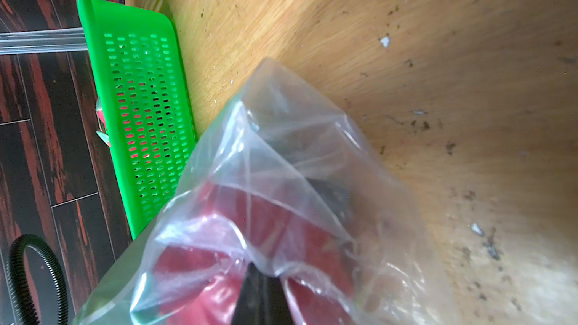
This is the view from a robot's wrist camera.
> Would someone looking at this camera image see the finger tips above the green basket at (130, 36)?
no
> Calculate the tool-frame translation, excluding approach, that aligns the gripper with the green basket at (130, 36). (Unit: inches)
5.5 inches to the left, then 1.8 inches up
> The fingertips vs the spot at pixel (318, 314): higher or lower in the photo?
higher
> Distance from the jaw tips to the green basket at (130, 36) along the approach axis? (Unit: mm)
234 millimeters
